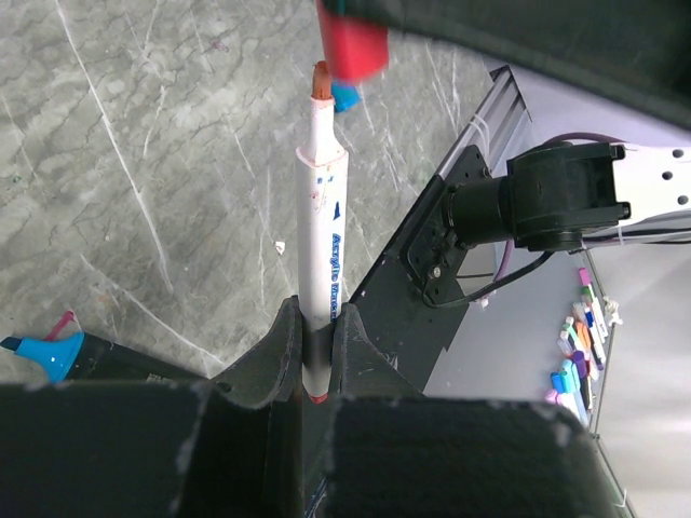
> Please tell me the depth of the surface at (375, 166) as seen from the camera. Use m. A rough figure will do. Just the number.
0.37
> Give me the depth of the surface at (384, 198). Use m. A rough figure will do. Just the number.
0.38
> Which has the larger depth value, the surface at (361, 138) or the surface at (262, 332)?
surface at (361, 138)
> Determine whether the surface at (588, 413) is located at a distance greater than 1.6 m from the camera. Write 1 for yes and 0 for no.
0
